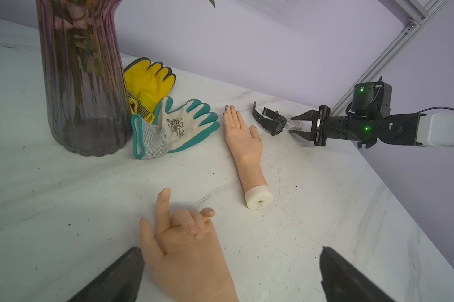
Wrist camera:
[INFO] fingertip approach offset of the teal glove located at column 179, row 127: 279 mm
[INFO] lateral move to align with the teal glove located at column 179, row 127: 106 mm left
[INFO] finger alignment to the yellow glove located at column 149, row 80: 187 mm left / 50 mm up
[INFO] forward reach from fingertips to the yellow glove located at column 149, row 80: 368 mm
